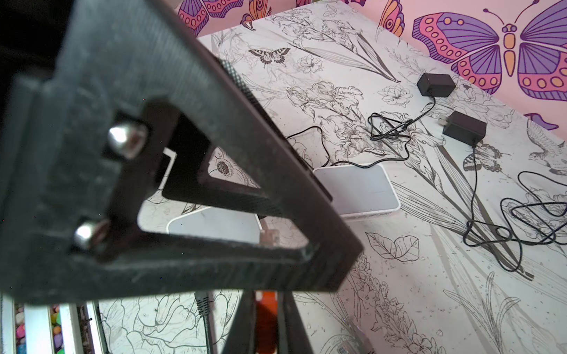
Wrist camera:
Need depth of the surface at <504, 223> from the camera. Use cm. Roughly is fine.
34 cm
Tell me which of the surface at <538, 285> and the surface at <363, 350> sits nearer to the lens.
The surface at <363, 350>
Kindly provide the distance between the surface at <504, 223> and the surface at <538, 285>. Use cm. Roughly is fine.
7 cm
